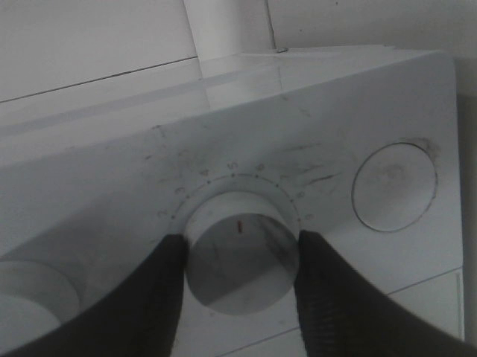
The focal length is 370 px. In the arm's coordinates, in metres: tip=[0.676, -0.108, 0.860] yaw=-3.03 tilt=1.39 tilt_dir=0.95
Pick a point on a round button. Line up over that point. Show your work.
Round button: pixel (393, 186)
Spot straight below the gripper: (239, 260)
Gap right in the picture: about -0.012 m (measured parallel to the ground, though from here the point appears right of the landing spot)
Gap up in the picture: about -0.012 m (measured parallel to the ground, though from here the point appears above the landing spot)
Picture right, in the arm's axes = (cos(yaw), sin(yaw)) = (cos(-3.03), sin(-3.03)) = (-0.994, -0.111)
Picture up, in the arm's axes = (-sin(yaw), cos(yaw)) = (0.111, -0.994)
Move = gap right * picture right + gap up * picture up = -0.012 * (-0.994, -0.111) + (-0.012) * (0.111, -0.994) = (0.011, 0.013) m
Goal = tip + move = (0.676, -0.108) + (0.011, 0.013) = (0.687, -0.095) m
Distance to move = sqrt(0.011^2 + 0.013^2) = 0.017 m
Lined up already (within 0.02 m)? 0.017 < 0.02, so yes
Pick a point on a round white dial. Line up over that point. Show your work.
Round white dial: pixel (239, 239)
Spot straight below the gripper: (239, 260)
Gap right in the picture: about -0.005 m
Gap up in the picture: about 0.010 m
Picture right, in the arm's axes = (cos(yaw), sin(yaw)) = (cos(-3.03), sin(-3.03)) = (-0.994, -0.111)
Picture up, in the arm's axes = (-sin(yaw), cos(yaw)) = (0.111, -0.994)
Move = gap right * picture right + gap up * picture up = -0.005 * (-0.994, -0.111) + 0.010 * (0.111, -0.994) = (0.006, -0.009) m
Goal = tip + move = (0.676, -0.108) + (0.006, -0.009) = (0.682, -0.117) m
Distance to move = sqrt(0.006^2 + (-0.009)^2) = 0.011 m
Lined up already (within 0.02 m)? 0.011 < 0.02, so yes
